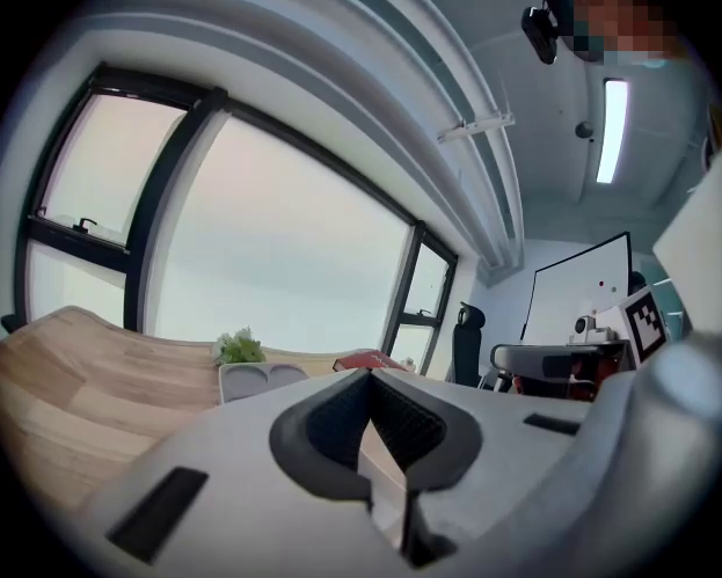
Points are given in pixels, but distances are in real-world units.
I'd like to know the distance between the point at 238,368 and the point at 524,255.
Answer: 2812 mm
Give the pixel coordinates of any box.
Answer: 261,379
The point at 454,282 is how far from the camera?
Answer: 1969 mm
